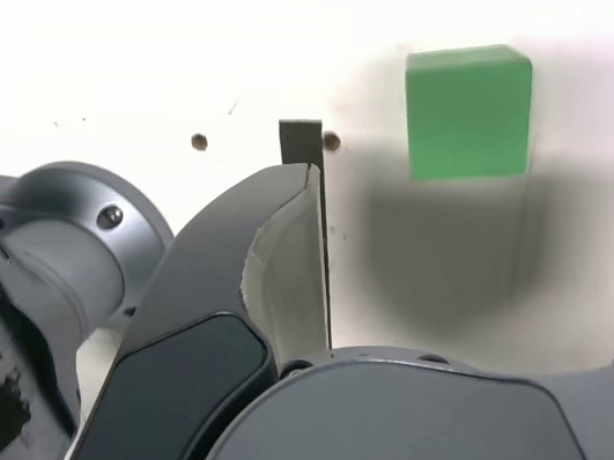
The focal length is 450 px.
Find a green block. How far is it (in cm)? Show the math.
Location: (467, 94)
Edge pixels: (408, 114), (529, 109)
Apparent span = √((529 - 408)² + (114 - 109)²) = 121 px
True span ≈ 3.9 cm
Depth = focal length × true span / apparent span = 450 × 3.9 / 121 = 14.5 cm
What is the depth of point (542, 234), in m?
0.21
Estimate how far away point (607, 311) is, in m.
0.22
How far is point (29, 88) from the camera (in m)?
0.22
